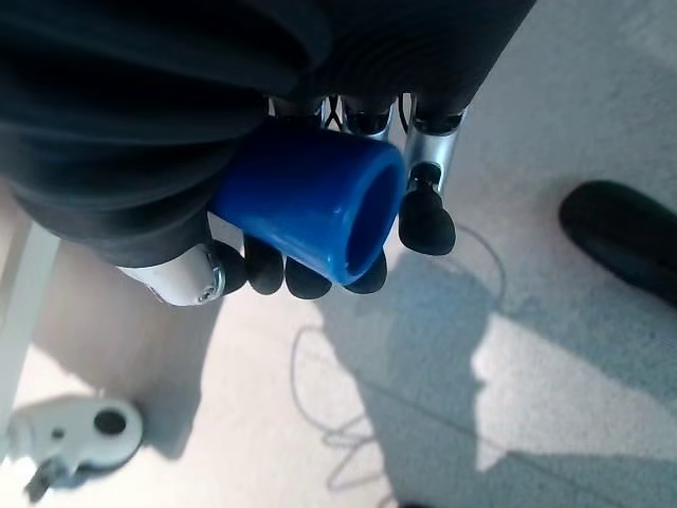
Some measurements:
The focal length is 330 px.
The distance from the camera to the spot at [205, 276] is 97 millimetres.
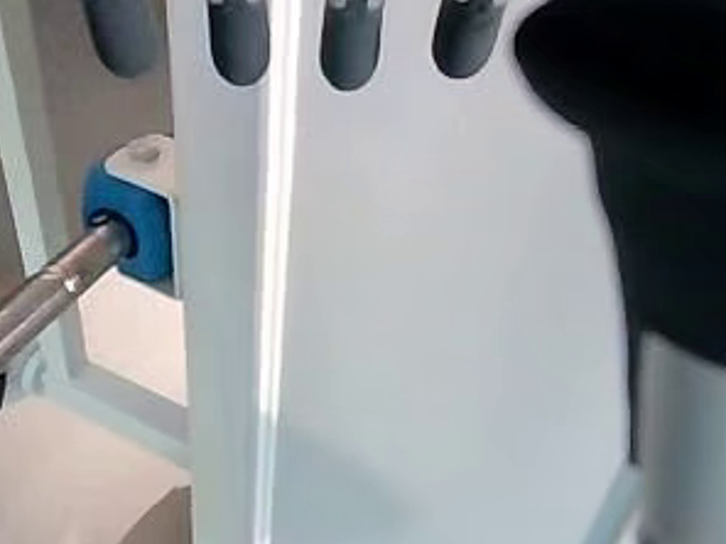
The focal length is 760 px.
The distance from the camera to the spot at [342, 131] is 131 millimetres.
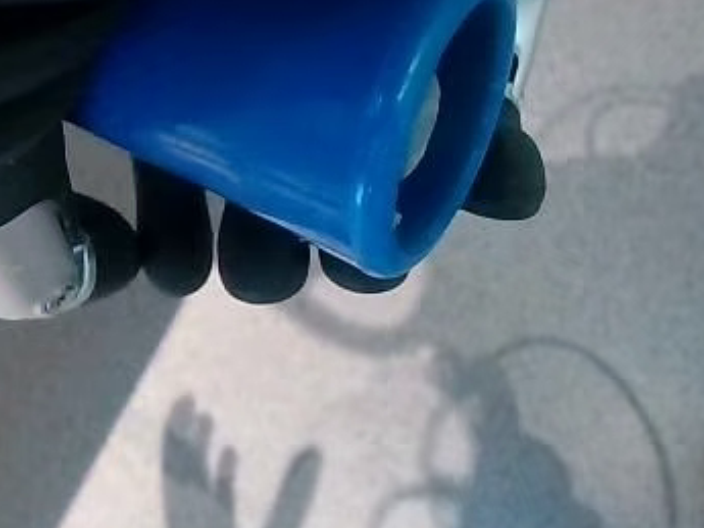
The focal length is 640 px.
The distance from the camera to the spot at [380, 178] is 65 millimetres.
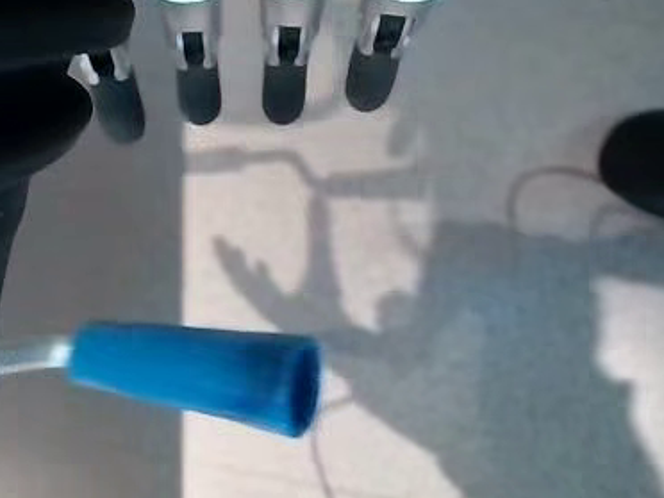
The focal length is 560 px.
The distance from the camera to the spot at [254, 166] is 498 millimetres.
